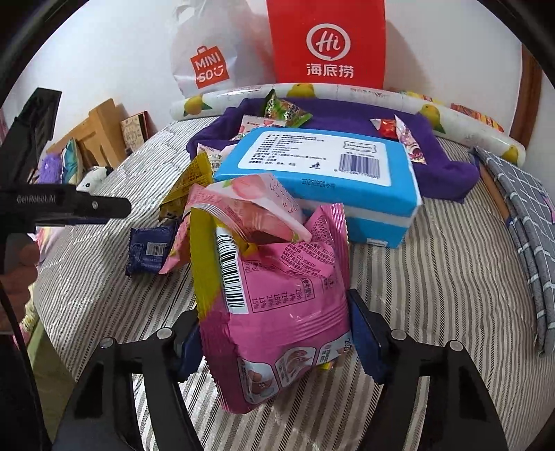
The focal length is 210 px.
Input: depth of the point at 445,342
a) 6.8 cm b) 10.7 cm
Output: b
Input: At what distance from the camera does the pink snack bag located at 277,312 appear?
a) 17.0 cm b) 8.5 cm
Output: b
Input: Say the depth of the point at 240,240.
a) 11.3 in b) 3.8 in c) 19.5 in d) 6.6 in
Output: b
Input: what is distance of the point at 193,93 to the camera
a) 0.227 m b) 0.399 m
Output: b
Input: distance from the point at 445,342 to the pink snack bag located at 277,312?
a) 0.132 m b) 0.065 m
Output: a
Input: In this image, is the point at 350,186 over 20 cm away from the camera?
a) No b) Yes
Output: a
